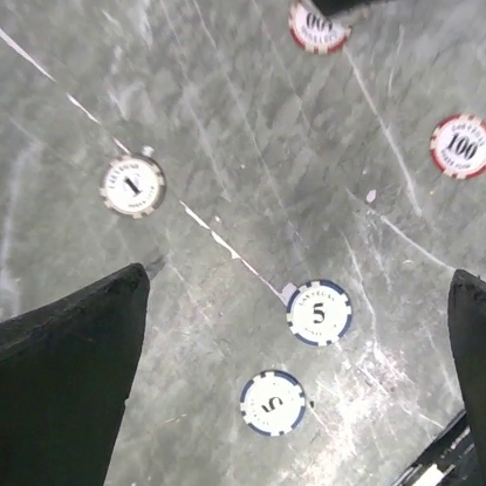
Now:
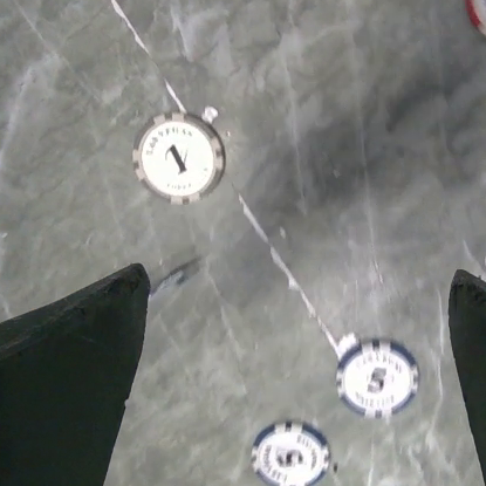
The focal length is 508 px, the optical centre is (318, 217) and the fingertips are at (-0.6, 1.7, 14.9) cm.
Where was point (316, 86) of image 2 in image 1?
[213, 112]
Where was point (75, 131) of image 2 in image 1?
[58, 188]
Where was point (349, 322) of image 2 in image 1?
[284, 273]
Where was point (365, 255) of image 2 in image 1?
[280, 218]
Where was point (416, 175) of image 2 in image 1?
[297, 151]
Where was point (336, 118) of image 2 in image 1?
[232, 129]
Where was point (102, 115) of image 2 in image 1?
[75, 172]
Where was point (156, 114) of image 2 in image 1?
[111, 160]
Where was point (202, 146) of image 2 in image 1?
[147, 172]
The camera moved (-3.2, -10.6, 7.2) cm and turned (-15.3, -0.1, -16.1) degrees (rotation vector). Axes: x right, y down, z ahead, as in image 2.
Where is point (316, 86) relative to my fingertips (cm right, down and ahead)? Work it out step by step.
In image 1: (213, 112)
Lens distortion: small
With the camera's turn undone = (213, 112) rotated by (15.3, 0.1, 16.1) degrees = (260, -69)
Disparity in y = -69 - 86 = -155 px
Pixels from centre = -69 - 217 = -286 px
Depth = (focal length * move down - pixels from centre * move ahead) / disparity = (508 * (-10.6) - (-286) * 7.2) / (-155) = (-5384.8 - (-2059.2)) / (-155) = -3325.6 / (-155) = 21.5 cm
Right of the camera = (x - centre x) * depth / focal length = (316 - 318) * 21.5 / 508 = -0.1 cm
Down from the camera = (y - centre y) * depth / focal length = (86 - 217) * 21.5 / 508 = -5.5 cm
From the fingertips = (right, down, depth) - fingertips = (-0.1, -5.5, 21.5) - (-0.6, 1.7, 14.9) = (0.5, -7.2, 6.6) cm
If I closed now, would that point be between the fingertips? no
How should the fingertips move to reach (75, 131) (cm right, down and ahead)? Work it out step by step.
In image 1: (58, 188)
Lens distortion: small
With the camera's turn undone = (58, 188) rotated by (15.3, 0.1, 16.1) degrees = (80, -30)
Disparity in y = -30 - 131 = -161 px
Pixels from centre = -30 - 217 = -247 px
Depth = (focal length * move down - pixels from centre * move ahead) / disparity = (508 * (-10.6) - (-247) * 7.2) / (-161) = (-5384.8 - (-1778.4)) / (-161) = -3606.4 / (-161) = 22.4 cm
Right of the camera = (x - centre x) * depth / focal length = (75 - 318) * 22.4 / 508 = -10.7 cm
Down from the camera = (y - centre y) * depth / focal length = (131 - 217) * 22.4 / 508 = -3.8 cm
From the fingertips = (right, down, depth) - fingertips = (-10.7, -3.8, 22.4) - (-0.6, 1.7, 14.9) = (-10.1, -5.5, 7.5) cm
If I closed now, would that point be between the fingertips? no
